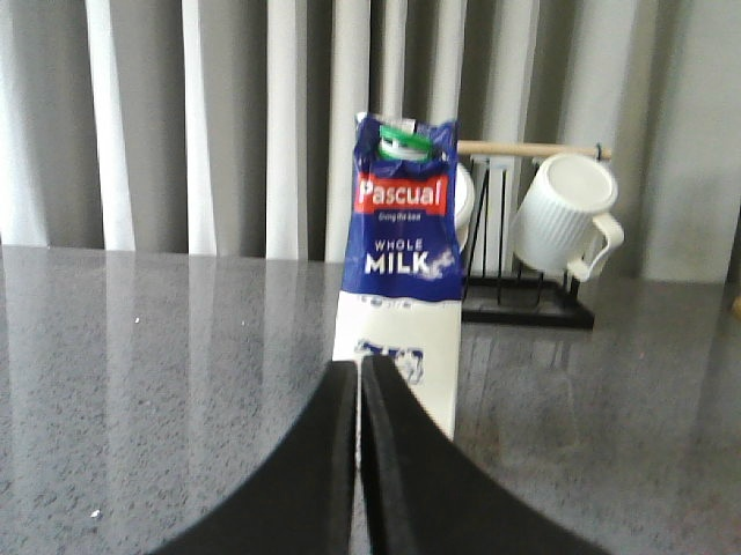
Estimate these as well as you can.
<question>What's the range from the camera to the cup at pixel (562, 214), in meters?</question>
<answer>Its depth is about 0.527m.</answer>
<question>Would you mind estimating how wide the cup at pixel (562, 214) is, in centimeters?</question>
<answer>I'd estimate 9.7cm.</answer>
